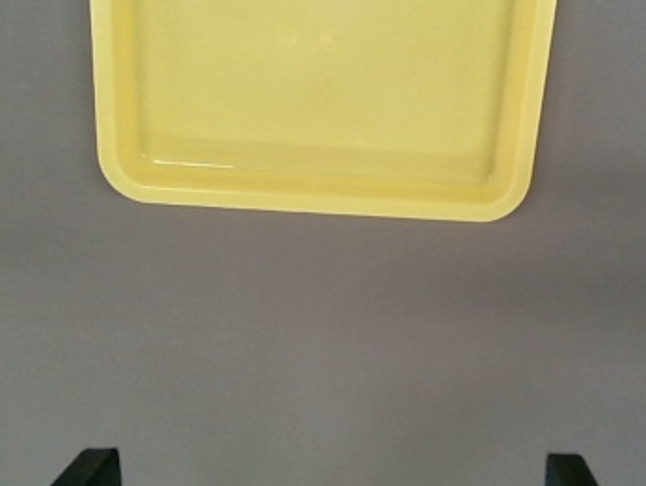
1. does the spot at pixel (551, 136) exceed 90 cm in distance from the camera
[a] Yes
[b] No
b
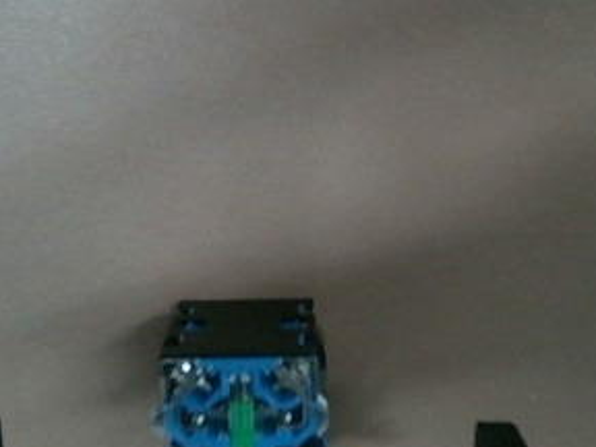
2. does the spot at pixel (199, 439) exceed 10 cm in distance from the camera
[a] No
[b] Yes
b
